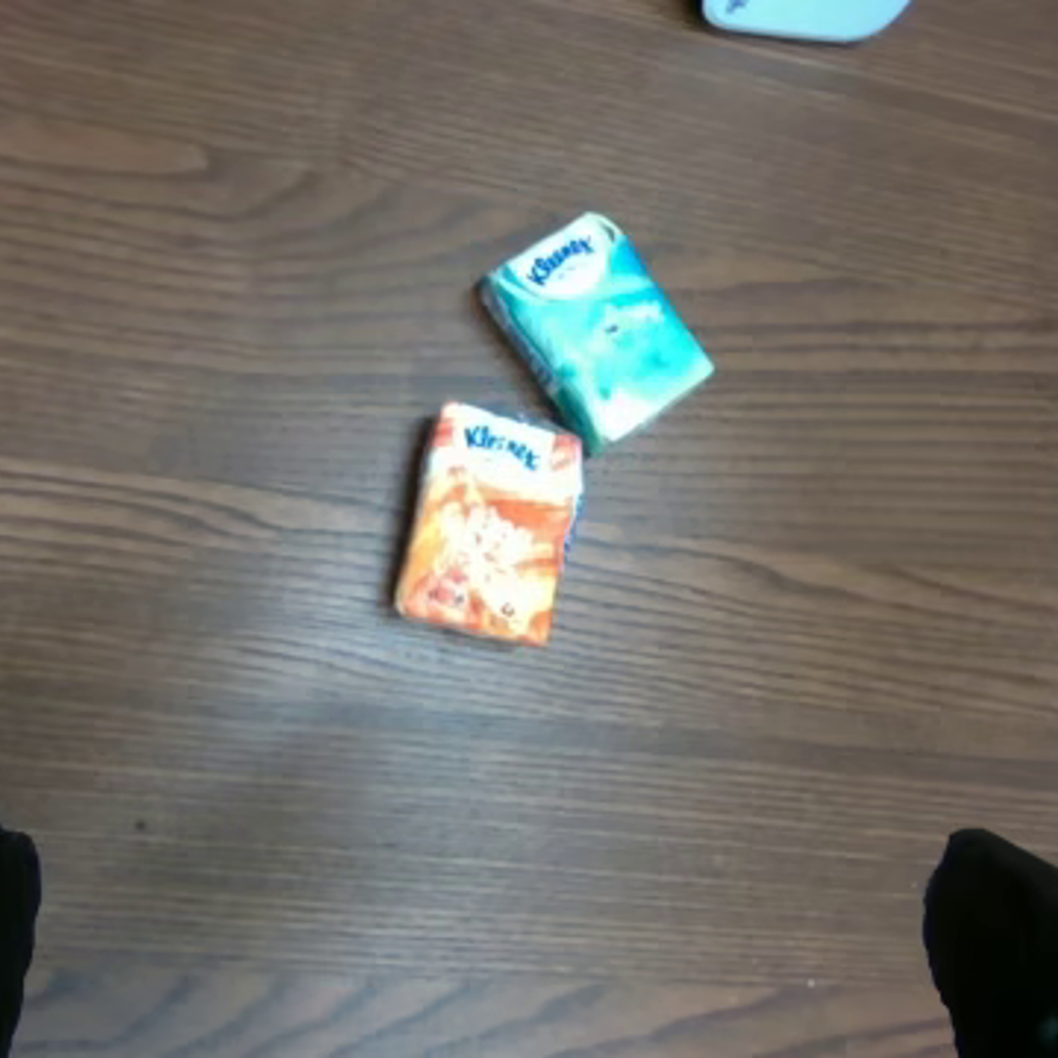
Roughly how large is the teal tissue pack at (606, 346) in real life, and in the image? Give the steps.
True size ≈ 7.3 cm
Endpoints: (538, 245), (653, 415)
Size in the image = sqrt((653 - 538)^2 + (415 - 245)^2) = 205 px
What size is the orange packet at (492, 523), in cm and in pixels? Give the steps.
True size ≈ 7.3 cm
Endpoints: (468, 629), (517, 420)
Size in the image = sqrt((517 - 468)^2 + (629 - 420)^2) = 215 px
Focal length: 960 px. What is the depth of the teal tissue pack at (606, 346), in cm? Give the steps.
Depth = focal length * true size / size in the image = 960 * 7.3 / 205 = 34.2 cm
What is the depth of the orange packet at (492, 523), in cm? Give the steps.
Depth = focal length * true size / size in the image = 960 * 7.3 / 215 = 32.6 cm
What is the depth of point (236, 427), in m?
0.334
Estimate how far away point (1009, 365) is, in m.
0.409
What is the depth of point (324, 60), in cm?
35.8
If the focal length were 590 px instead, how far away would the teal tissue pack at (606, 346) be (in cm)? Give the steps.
Depth = focal length * true size / size in the image = 590 * 7.3 / 205 = 21.0 cm
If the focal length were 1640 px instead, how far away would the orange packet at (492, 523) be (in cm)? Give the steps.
Depth = focal length * true size / size in the image = 1640 * 7.3 / 215 = 55.7 cm
